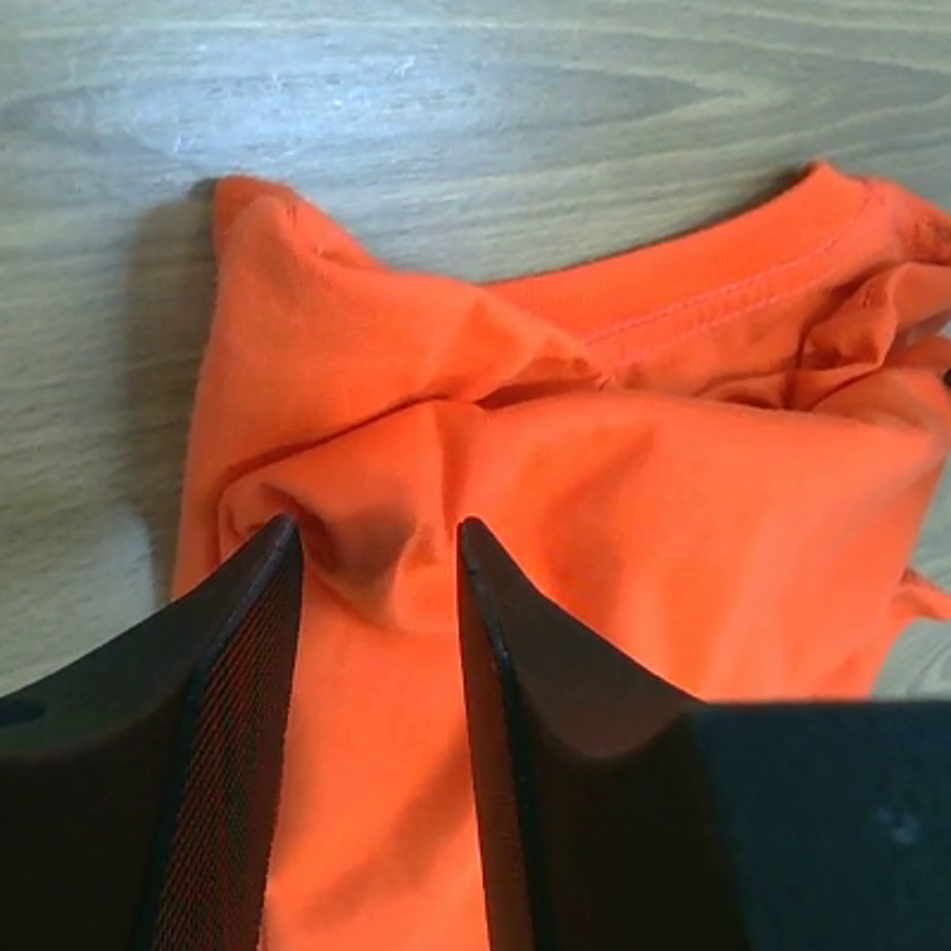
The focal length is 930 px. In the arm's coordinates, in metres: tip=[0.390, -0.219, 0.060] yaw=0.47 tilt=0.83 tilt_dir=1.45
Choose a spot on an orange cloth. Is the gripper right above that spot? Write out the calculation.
Orange cloth: pixel (700, 426)
Spot straight below the gripper: (342, 519)
Offset right in the image: about 0.076 m
Offset up in the image: about 0.008 m
Image right, in the arm's axes = (cos(yaw), sin(yaw)) = (cos(0.47), sin(0.47)) = (0.892, 0.453)
Image up, in the arm's axes = (-sin(yaw), cos(yaw)) = (-0.453, 0.892)
Move = offset right * image right + offset up * image up = 0.076 * (0.892, 0.453) + 0.008 * (-0.453, 0.892) = (0.064, 0.042) m
Target = tip + move = (0.390, -0.219) + (0.064, 0.042) = (0.454, -0.177) m
Length of the move = sqrt(0.064^2 + 0.042^2) = 0.077 m
Lined up (within 0.02 m)? 0.077 >= 0.02, so no
